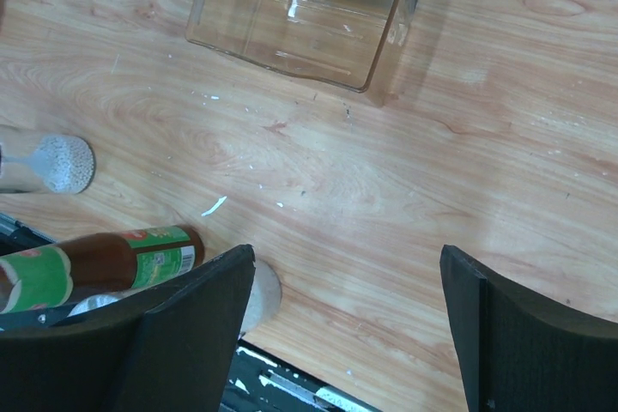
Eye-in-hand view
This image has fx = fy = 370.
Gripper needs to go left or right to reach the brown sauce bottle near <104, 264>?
left
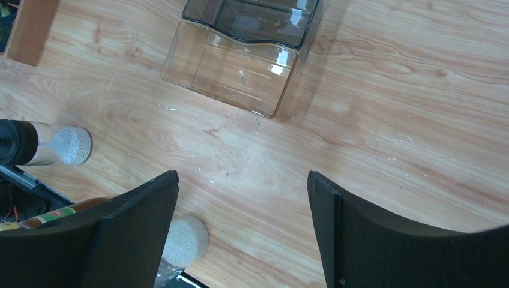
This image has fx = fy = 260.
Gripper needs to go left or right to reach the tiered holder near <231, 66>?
left
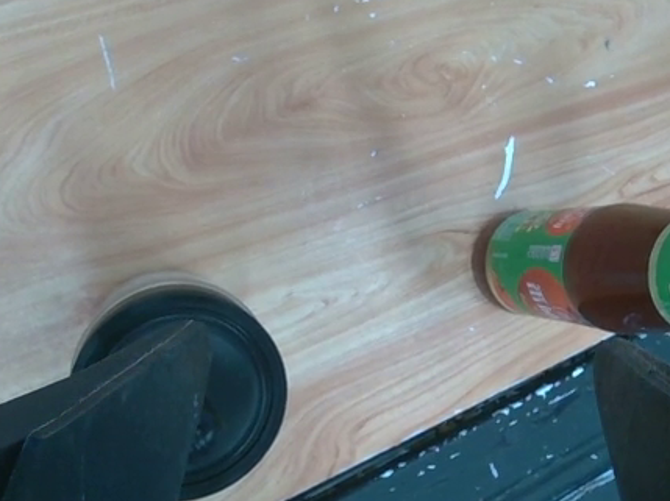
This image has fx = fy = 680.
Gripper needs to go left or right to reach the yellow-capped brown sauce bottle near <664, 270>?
right
